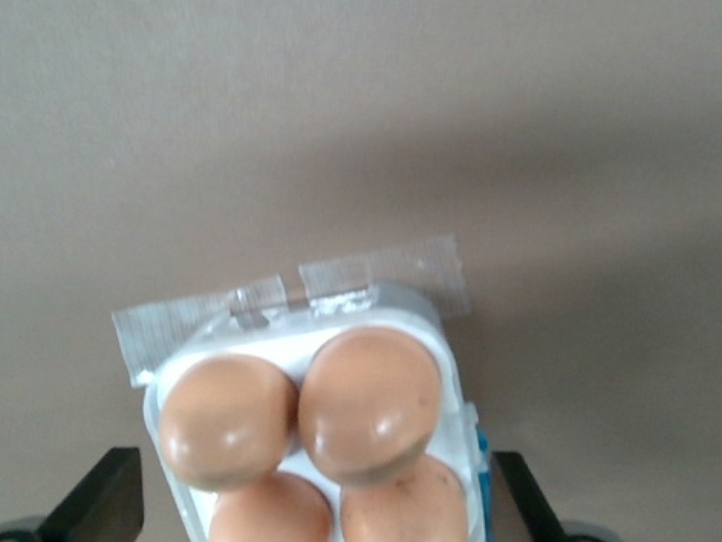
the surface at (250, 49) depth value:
8 in
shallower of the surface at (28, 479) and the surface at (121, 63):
the surface at (121, 63)
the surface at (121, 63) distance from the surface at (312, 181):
3 in
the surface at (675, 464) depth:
9 in
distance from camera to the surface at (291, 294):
9 in
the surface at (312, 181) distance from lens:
8 in
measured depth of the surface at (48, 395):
9 in
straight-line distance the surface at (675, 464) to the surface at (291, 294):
6 in
